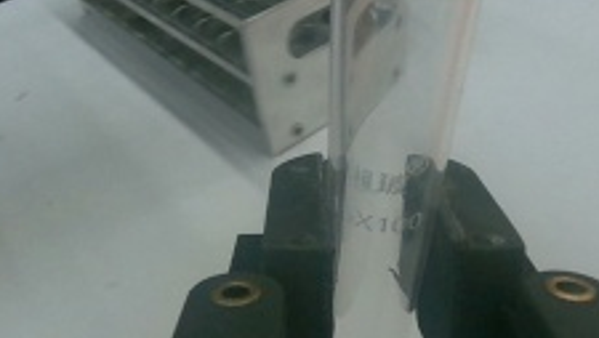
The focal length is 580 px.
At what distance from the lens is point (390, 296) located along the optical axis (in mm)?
88

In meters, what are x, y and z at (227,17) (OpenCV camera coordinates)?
(-0.030, -0.065, 0.255)

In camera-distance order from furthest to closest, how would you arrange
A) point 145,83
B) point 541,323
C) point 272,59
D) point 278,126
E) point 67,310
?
point 145,83
point 278,126
point 272,59
point 67,310
point 541,323

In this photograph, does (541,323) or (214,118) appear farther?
(214,118)

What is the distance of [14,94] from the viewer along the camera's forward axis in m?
0.375

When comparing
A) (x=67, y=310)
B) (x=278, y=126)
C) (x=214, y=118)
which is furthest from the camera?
(x=214, y=118)

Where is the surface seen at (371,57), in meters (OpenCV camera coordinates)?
(0.009, -0.013, 0.070)

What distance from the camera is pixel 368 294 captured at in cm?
8.8

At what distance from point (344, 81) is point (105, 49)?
0.361 meters

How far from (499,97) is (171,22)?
0.177m

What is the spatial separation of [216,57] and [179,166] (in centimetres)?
5.8

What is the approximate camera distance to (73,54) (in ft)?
1.316

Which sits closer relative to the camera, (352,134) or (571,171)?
(352,134)

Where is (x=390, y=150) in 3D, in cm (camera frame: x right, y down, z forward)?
(1.2, -0.2, 7.6)

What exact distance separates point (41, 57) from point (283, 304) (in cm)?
38.7

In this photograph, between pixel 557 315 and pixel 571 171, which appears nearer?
pixel 557 315

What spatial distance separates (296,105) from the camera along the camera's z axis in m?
0.287

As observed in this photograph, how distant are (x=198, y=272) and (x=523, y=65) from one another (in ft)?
0.691

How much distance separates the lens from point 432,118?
7.4 centimetres

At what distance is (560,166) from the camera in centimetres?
26.0

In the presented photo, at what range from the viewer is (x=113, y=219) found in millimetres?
279

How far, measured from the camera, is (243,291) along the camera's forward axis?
7.4 cm

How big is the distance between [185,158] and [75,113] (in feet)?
0.293
